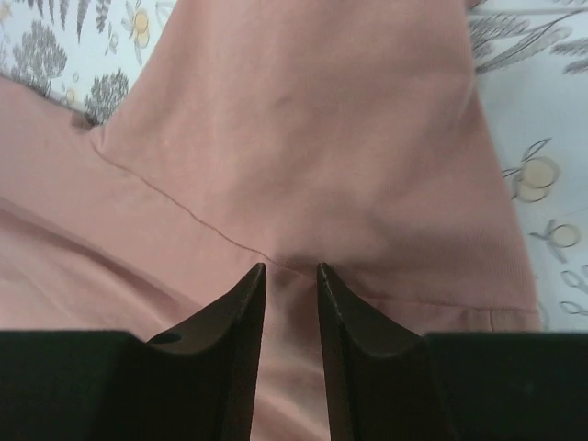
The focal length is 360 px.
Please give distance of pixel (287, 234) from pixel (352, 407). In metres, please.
0.104

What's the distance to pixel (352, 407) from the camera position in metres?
0.059

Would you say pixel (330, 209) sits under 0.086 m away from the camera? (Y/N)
N

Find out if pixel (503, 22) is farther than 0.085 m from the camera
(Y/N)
Y

